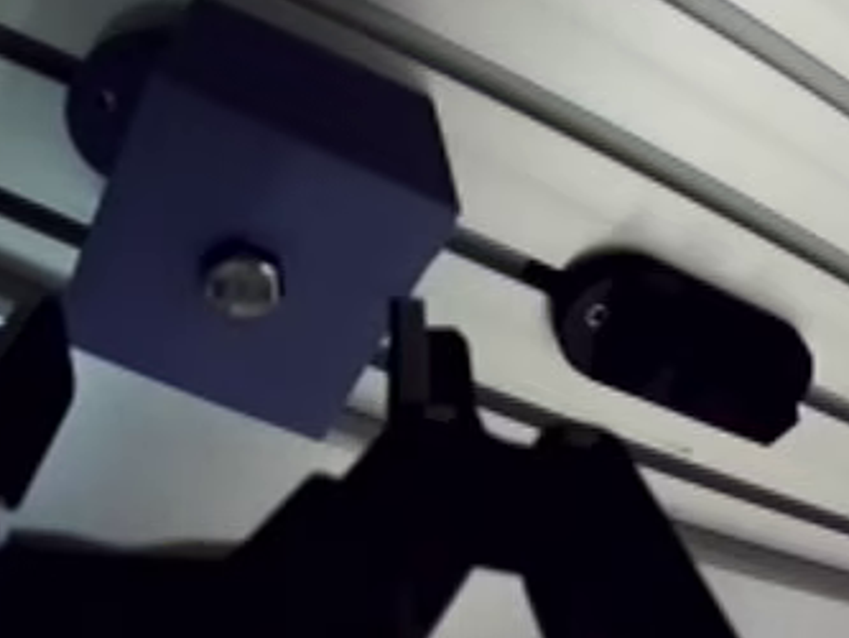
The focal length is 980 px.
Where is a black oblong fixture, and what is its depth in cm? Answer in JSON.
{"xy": [666, 338], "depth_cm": 31.1}
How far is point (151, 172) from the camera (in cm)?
21.0
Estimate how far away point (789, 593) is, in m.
0.38
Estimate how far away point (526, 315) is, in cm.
31.8
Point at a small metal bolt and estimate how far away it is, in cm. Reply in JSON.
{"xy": [243, 276], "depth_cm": 22.1}
